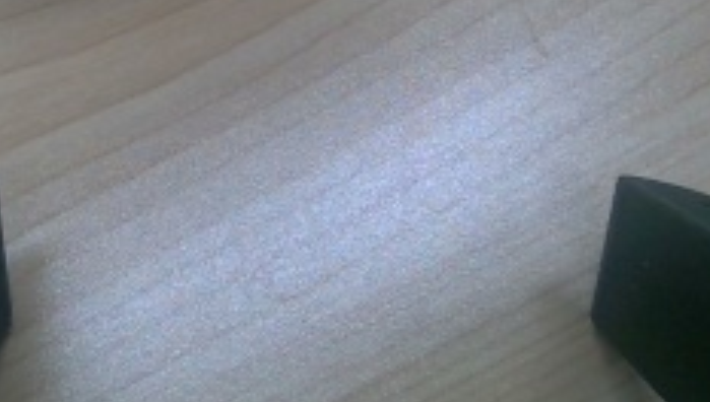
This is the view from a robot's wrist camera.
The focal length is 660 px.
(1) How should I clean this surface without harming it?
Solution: Wipe it gently with a soft, slightly damp cloth, following the grain.
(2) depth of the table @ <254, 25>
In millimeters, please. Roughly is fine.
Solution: 148 millimeters.
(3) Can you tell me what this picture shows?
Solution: It shows a close view of a pale wood-grain surface with a patch of light shining on it and dark gripper fingers at the left and right edges.
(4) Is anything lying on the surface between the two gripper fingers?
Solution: No, just bare surface
